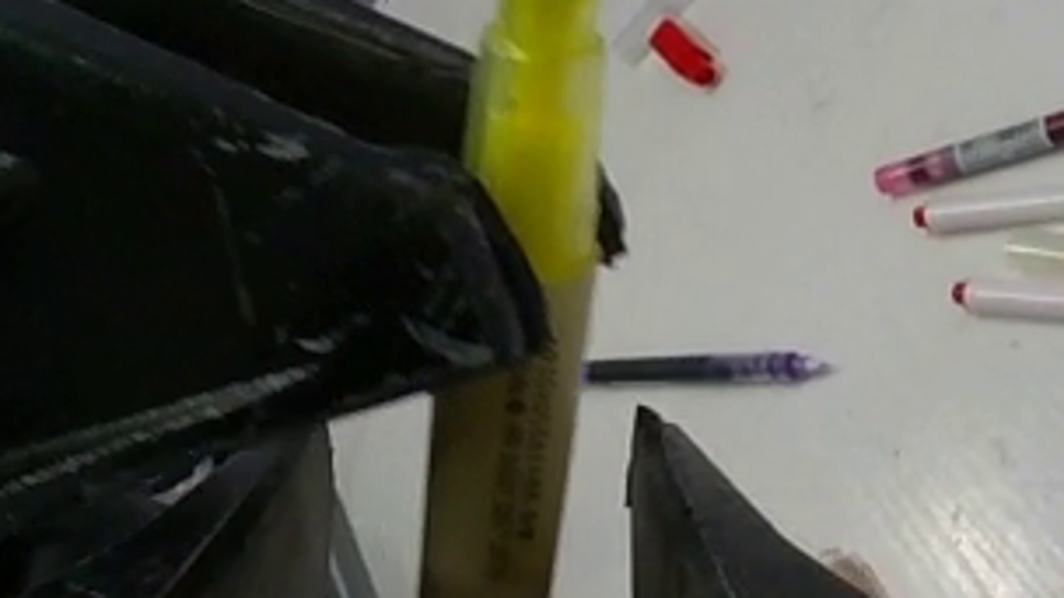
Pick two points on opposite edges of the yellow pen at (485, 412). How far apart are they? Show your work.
Physical size ~ 1.0 cm
Edges: (434, 407), (573, 423)
Size in the image = sqrt((573 - 434)**2 + (423 - 407)**2) = 140 px
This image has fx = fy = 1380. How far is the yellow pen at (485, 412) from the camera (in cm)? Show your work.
Distance from the camera = focal length * physical size / size in the image = 1380 * 1.0 / 140 = 9.9 cm
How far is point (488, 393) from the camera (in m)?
0.096
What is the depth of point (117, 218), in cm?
9.3
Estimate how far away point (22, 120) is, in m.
0.093
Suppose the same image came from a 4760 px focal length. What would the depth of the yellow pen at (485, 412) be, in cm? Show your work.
Distance from the camera = focal length * physical size / size in the image = 4760 * 1.0 / 140 = 34.0 cm
